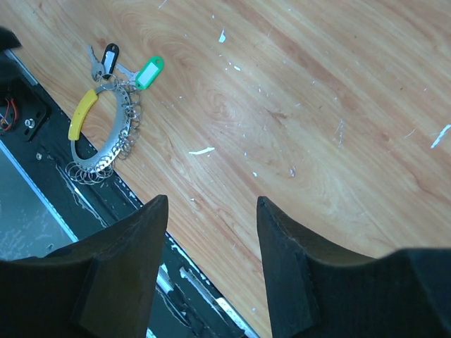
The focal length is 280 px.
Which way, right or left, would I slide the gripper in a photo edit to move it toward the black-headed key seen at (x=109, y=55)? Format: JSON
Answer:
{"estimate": "left"}
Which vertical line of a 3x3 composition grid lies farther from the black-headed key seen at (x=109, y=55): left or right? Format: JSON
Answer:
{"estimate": "right"}
